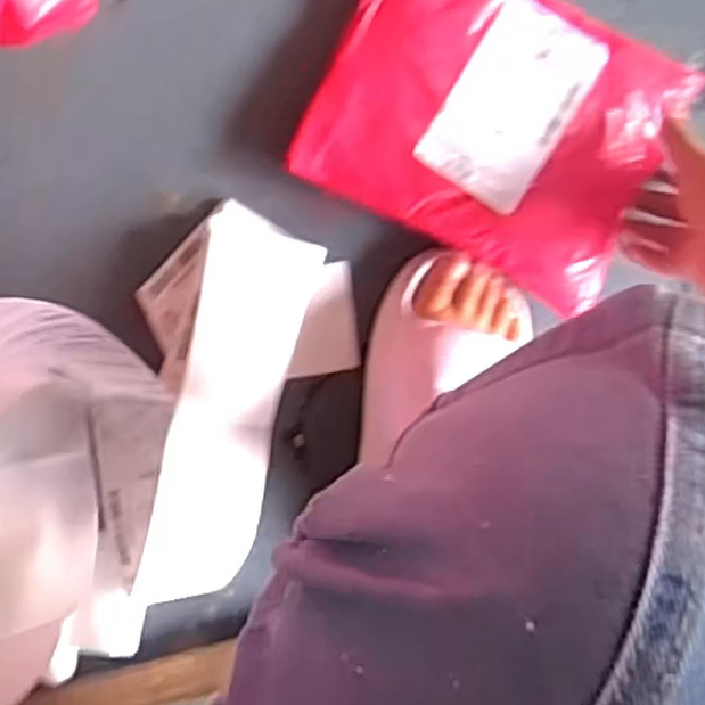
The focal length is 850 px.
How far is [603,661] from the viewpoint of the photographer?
0.595ft

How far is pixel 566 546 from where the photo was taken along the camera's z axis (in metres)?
0.191

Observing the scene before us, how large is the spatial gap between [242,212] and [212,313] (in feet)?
0.243

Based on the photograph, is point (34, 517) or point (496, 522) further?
point (34, 517)

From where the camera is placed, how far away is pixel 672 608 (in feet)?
0.589

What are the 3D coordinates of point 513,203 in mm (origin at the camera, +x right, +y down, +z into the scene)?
(106, -100, 574)

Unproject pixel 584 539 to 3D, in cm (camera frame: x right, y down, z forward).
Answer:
(4.9, 4.0, 19.0)

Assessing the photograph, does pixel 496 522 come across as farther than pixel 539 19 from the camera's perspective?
No

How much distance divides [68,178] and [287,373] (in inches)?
8.00

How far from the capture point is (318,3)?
1.882 feet

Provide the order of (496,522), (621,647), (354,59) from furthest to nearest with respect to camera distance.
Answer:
(354,59)
(496,522)
(621,647)

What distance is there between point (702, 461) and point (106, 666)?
0.523 metres

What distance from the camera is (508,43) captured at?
56.8 centimetres

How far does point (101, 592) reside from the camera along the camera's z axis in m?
0.568

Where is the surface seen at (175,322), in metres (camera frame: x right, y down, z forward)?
(-0.121, -0.021, 0.573)

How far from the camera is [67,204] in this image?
57.1cm

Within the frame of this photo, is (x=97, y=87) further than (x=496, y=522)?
Yes

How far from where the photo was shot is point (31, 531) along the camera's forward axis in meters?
0.563

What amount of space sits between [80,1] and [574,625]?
440 mm

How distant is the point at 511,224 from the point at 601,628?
424mm

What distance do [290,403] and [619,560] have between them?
0.428 meters

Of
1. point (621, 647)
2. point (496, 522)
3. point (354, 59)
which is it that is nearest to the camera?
point (621, 647)

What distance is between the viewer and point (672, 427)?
204 mm
